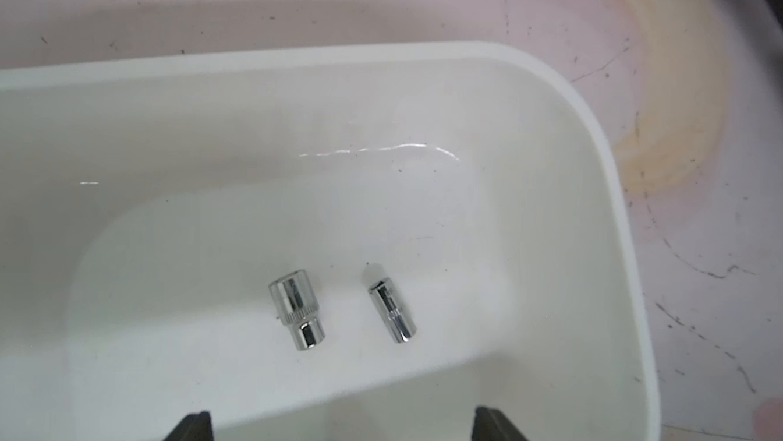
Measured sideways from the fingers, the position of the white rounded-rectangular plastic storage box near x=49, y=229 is 11.2 centimetres left.
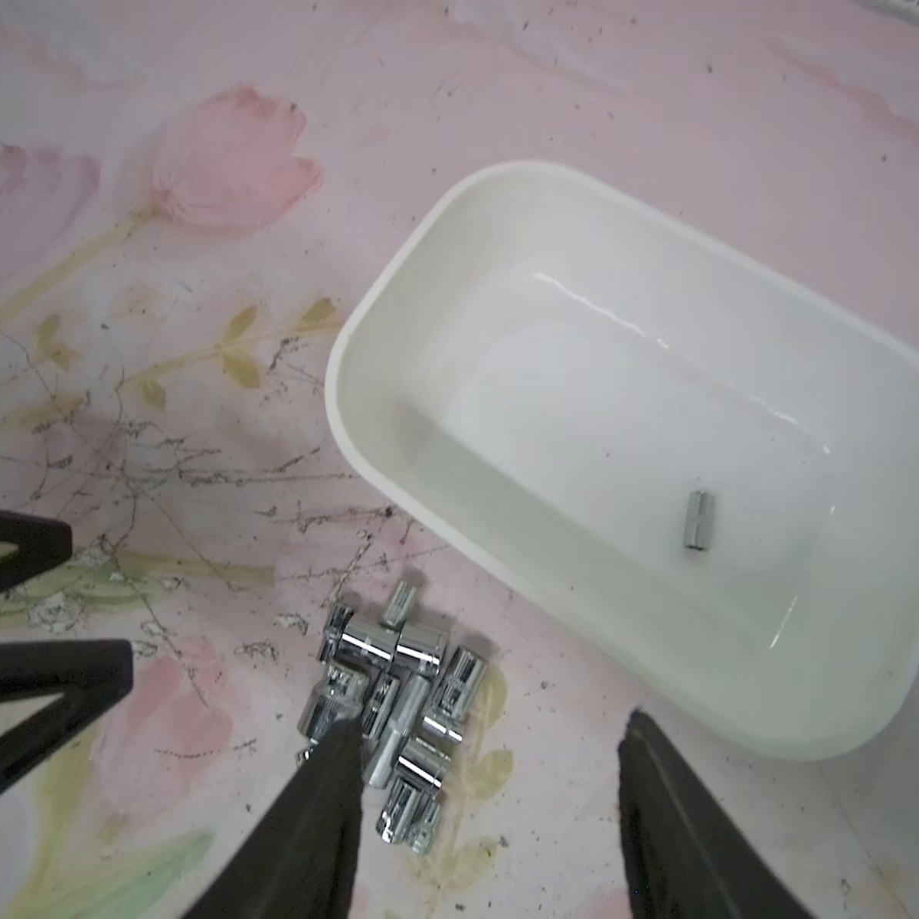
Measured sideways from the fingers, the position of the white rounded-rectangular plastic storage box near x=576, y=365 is 4.8 centimetres right.
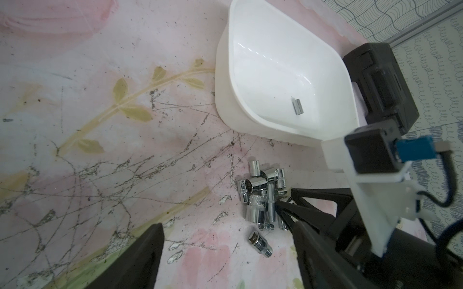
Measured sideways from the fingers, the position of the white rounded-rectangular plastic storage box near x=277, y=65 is 8.7 centimetres right.
